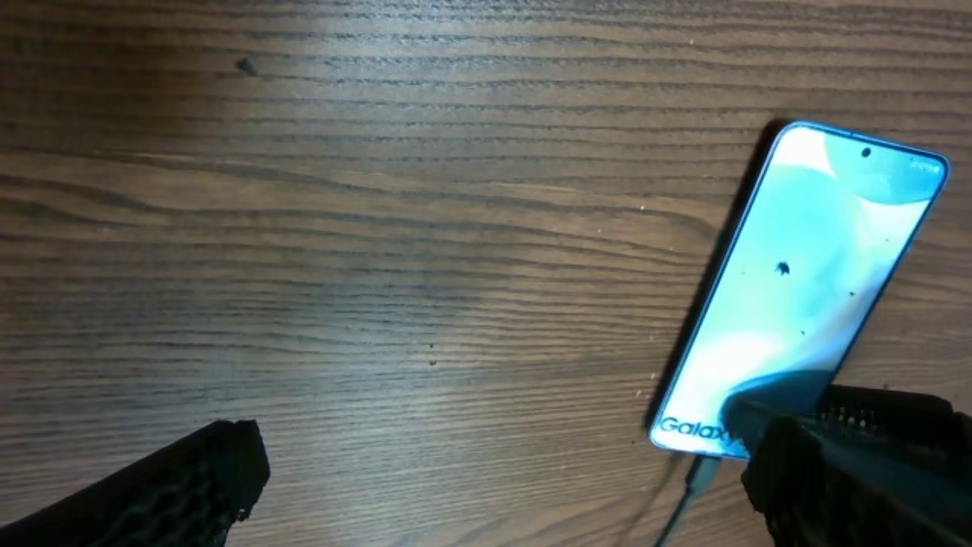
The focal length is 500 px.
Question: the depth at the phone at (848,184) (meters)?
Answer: about 0.196m

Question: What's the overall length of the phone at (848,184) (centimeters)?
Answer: about 15.8cm

